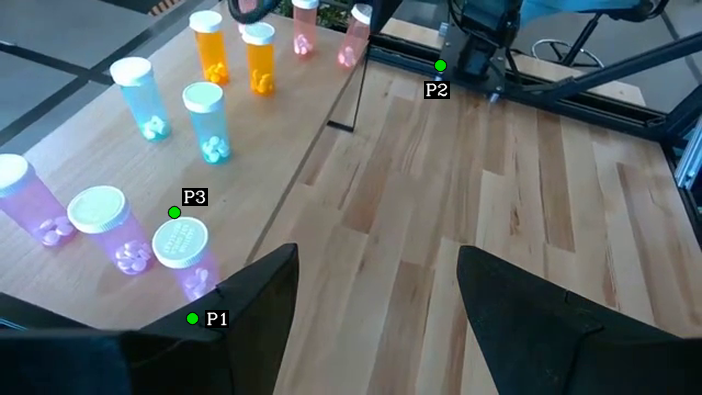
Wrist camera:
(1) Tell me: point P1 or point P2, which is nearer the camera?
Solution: point P1
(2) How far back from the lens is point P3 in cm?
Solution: 25.7
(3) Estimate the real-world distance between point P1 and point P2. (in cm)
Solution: 68.6
